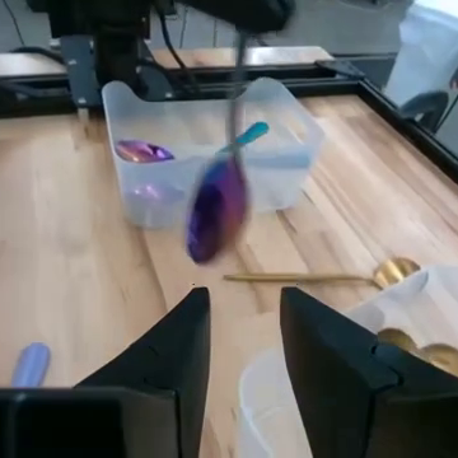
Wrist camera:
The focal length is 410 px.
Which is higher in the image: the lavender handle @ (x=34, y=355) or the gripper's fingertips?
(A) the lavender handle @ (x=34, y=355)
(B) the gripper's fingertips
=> (B) the gripper's fingertips
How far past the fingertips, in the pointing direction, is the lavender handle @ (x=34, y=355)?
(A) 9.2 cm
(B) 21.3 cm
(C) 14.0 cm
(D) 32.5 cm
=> (C) 14.0 cm
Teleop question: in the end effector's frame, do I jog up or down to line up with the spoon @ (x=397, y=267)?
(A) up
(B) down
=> (B) down
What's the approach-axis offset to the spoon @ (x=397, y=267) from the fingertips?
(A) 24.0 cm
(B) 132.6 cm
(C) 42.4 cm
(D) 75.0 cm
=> (A) 24.0 cm
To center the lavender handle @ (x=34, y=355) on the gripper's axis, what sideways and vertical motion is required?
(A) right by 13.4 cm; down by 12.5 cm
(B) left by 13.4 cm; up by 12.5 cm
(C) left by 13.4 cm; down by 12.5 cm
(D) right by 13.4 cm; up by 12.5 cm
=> (C) left by 13.4 cm; down by 12.5 cm
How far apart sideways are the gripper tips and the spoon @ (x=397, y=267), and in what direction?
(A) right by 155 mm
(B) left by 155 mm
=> (A) right by 155 mm
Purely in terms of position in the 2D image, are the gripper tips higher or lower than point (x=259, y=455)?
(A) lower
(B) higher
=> (B) higher
